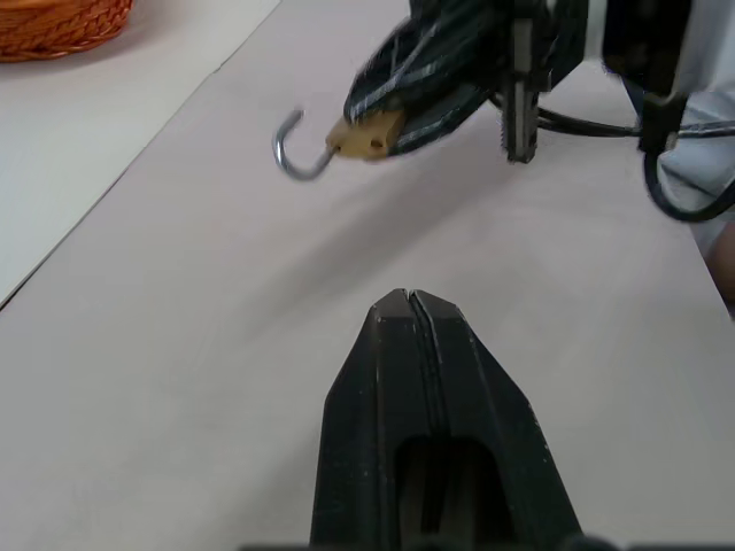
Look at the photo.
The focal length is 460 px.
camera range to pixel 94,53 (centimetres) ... 36.7
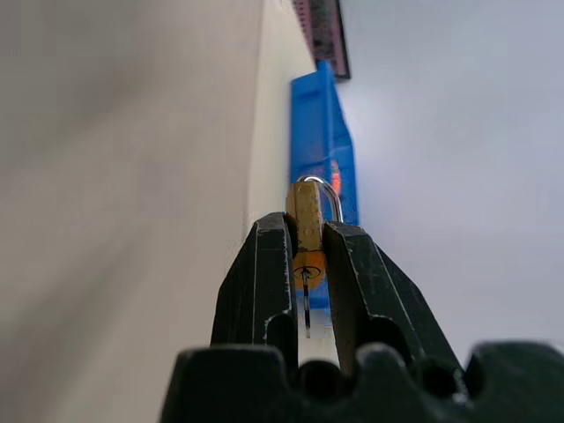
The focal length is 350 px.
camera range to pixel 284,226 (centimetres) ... 8.7
